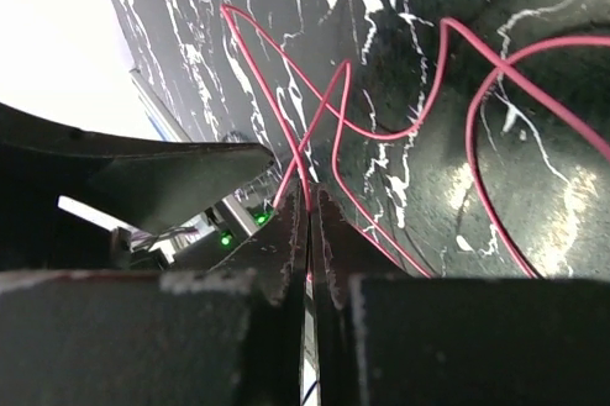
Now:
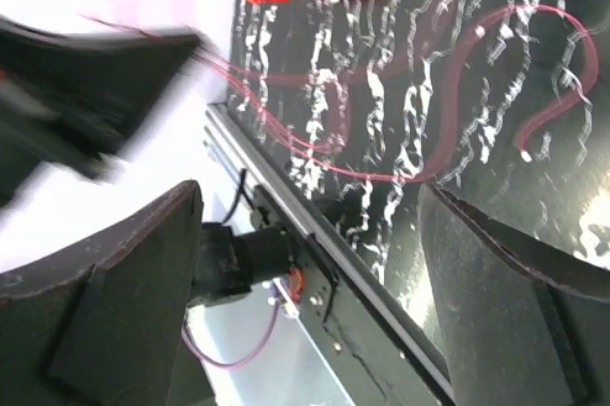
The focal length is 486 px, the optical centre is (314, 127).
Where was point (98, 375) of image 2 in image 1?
on the gripper
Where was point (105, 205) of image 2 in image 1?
hidden
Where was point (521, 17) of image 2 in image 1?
out of view
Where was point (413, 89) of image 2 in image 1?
[279, 89]
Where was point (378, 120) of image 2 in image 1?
[261, 125]
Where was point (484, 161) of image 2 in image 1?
[401, 225]
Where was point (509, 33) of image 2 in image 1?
[375, 5]
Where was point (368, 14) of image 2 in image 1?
out of view
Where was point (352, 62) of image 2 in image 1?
[207, 36]
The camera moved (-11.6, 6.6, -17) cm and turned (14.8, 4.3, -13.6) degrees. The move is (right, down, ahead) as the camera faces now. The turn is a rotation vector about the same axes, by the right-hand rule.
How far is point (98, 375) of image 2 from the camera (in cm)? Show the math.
Same point in image 1: it moves with the camera, so can't triangulate
Estimated depth ≈ 7.7 cm
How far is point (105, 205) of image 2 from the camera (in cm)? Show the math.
Same point in image 1: hidden, so can't triangulate
Estimated depth ≈ 81.7 cm
